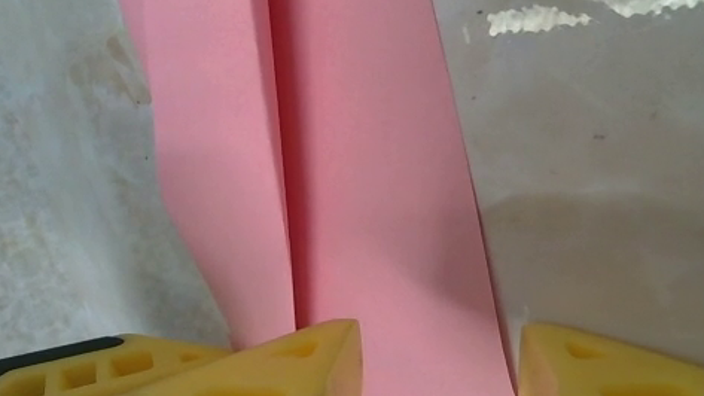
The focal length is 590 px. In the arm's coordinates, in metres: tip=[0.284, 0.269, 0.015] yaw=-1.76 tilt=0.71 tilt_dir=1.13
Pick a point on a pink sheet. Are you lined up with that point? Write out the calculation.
Pink sheet: pixel (389, 256)
Spot straight below the gripper: (469, 327)
Offset right in the image ≈ -0.019 m
Offset up in the image ≈ 0.008 m
Image right, in the arm's axes = (cos(yaw), sin(yaw)) = (cos(-1.76), sin(-1.76)) = (-0.188, -0.982)
Image up, in the arm's axes = (-sin(yaw), cos(yaw)) = (0.982, -0.188)
Move = offset right × image right + offset up × image up = -0.019 × (-0.188, -0.982) + 0.008 × (0.982, -0.188) = (0.011, 0.017) m
Target = tip + move = (0.284, 0.269) + (0.011, 0.017) = (0.295, 0.286) m
Distance to move = √(0.011² + 0.017²) = 0.02025 m
Lined up (within 0.02 m)? 0.02025 ≥ 0.02, so no
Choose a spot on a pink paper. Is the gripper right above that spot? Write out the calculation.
Pink paper: pixel (207, 43)
Spot straight below the gripper: (469, 327)
Offset right in the image ≈ -0.062 m
Offset up in the image ≈ 0.043 m
Image right, in the arm's axes = (cos(yaw), sin(yaw)) = (cos(-1.76), sin(-1.76)) = (-0.188, -0.982)
Image up, in the arm's axes = (-sin(yaw), cos(yaw)) = (0.982, -0.188)
Move = offset right × image right + offset up × image up = -0.062 × (-0.188, -0.982) + 0.043 × (0.982, -0.188) = (0.054, 0.053) m
Target = tip + move = (0.284, 0.269) + (0.054, 0.053) = (0.338, 0.322) m
Distance to move = √(0.054² + 0.053²) = 0.076 m
Lined up (within 0.02 m)? 0.076 ≥ 0.02, so no
